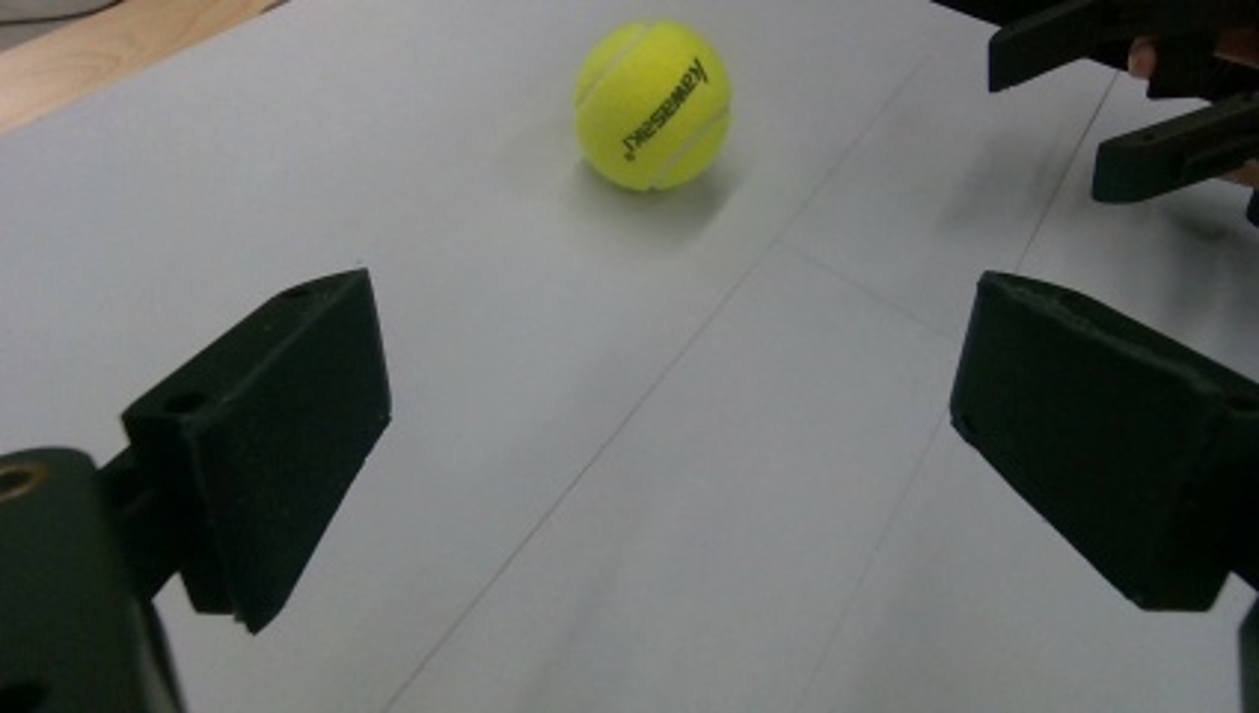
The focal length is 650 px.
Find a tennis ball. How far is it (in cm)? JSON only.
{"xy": [654, 81], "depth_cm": 24.0}
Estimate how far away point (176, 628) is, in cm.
17.6
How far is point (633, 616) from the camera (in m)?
0.189
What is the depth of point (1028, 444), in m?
0.081
